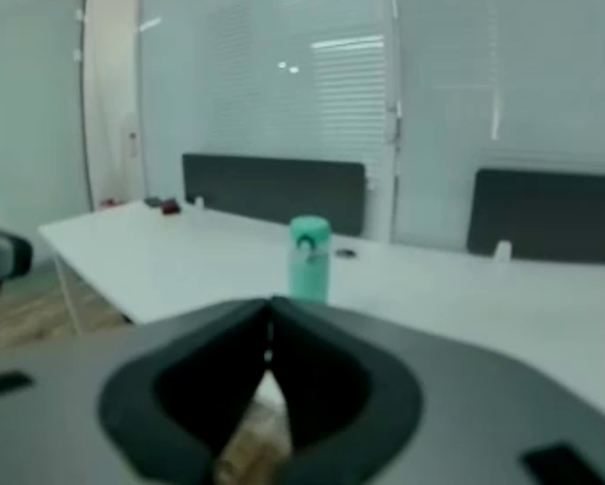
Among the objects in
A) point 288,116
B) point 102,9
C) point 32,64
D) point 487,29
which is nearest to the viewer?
point 487,29

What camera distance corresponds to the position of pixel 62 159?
1.47 meters

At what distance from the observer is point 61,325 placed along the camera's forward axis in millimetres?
1298

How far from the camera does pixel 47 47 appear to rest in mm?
1061

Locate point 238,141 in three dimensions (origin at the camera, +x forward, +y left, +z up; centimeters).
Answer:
(94.4, 24.2, 38.0)

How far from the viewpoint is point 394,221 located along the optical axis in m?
0.82

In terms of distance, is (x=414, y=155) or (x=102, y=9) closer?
(x=414, y=155)

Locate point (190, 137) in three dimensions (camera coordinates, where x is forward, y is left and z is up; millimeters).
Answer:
(1037, 490, 445)

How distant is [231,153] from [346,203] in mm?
498

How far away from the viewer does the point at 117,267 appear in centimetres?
64.3

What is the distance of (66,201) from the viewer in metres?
1.59

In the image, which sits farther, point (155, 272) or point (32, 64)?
point (32, 64)

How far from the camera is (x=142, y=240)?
80.4cm

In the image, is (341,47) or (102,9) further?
(102,9)

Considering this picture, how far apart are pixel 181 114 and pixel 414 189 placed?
995mm

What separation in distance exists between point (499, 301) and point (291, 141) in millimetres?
737

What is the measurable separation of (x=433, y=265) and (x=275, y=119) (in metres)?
0.67

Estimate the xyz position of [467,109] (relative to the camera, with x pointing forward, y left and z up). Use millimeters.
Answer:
(617, -462, 331)

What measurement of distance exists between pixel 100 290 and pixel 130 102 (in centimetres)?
206.5

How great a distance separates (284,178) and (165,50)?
0.89m

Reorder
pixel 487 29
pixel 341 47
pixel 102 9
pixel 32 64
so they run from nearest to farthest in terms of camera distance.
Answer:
pixel 487 29, pixel 341 47, pixel 32 64, pixel 102 9

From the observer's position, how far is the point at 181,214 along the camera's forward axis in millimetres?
1053

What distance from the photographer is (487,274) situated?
2.130ft
